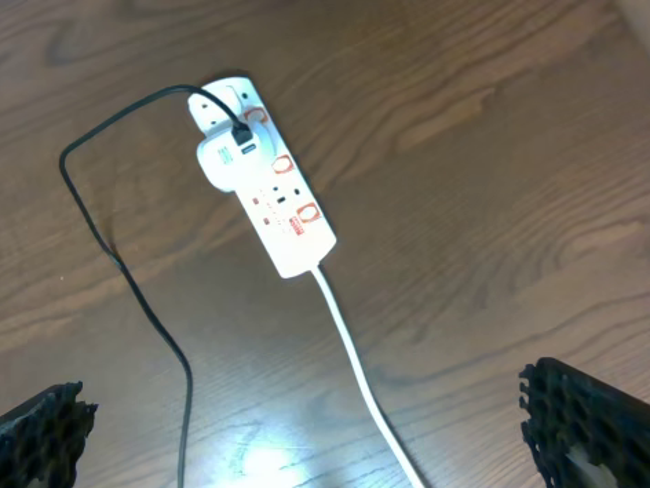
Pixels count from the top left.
can u tell if the white adapter at 251,167 is left or right of gripper

Left

After a 20 inches push forward along its pointing axis, is the end effector still shy of the white adapter at 251,167? True or false?

False

